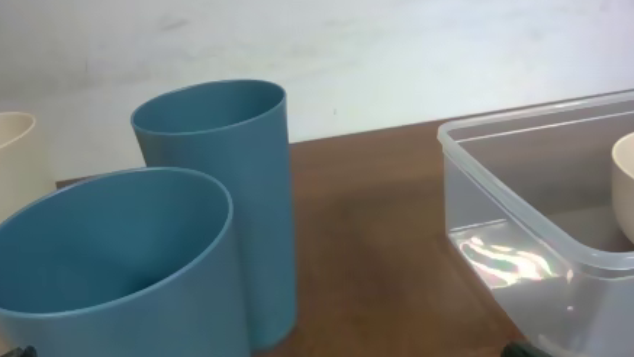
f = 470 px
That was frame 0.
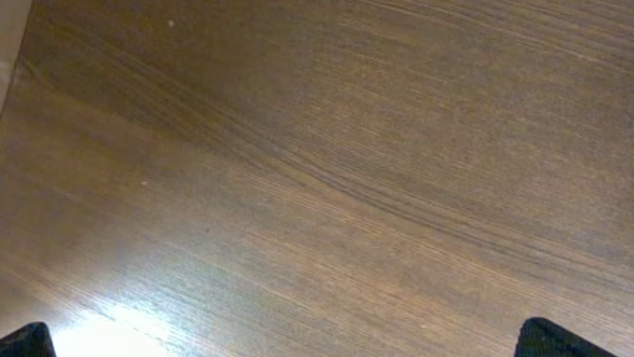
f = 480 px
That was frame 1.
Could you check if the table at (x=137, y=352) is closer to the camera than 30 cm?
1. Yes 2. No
2.
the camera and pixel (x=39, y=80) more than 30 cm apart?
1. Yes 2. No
1.
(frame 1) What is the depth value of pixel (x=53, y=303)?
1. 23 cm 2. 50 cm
2.
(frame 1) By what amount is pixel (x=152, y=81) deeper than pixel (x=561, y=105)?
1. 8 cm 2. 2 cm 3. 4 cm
1.
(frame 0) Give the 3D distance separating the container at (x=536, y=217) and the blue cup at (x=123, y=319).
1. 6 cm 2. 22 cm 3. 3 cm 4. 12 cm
2.
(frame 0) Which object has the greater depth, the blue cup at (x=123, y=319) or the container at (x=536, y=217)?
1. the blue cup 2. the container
2.
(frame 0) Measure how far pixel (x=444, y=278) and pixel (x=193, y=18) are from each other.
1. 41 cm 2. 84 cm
1.
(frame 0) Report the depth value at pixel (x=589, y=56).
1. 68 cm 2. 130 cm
1.
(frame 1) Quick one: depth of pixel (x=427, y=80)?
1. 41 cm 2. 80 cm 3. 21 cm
1.
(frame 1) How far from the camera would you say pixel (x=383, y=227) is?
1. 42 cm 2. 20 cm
1.
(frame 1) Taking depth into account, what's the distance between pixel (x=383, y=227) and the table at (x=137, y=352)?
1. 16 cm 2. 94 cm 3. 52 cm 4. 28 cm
4.
